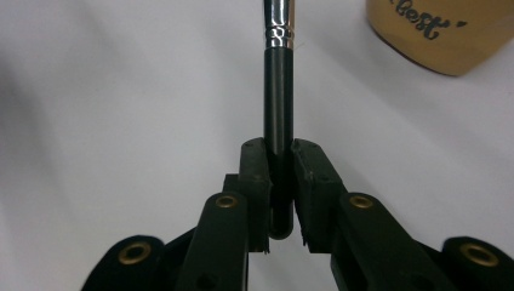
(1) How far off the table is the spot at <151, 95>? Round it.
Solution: 0 centimeters
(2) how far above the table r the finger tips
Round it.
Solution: 4 centimeters
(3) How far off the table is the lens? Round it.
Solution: 15 centimeters
